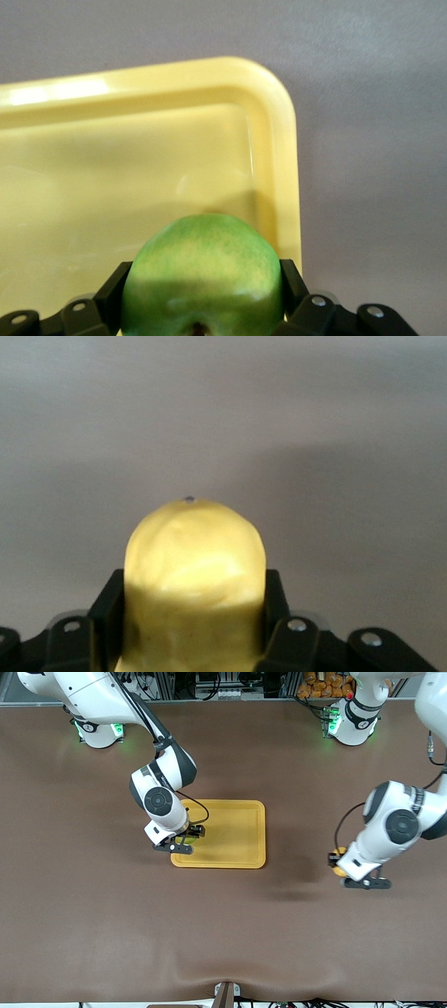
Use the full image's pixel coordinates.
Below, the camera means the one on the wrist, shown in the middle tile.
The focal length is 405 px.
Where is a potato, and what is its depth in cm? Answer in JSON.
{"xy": [191, 592], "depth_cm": 12.0}
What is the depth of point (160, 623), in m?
0.121
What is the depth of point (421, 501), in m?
0.237
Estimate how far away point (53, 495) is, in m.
0.241
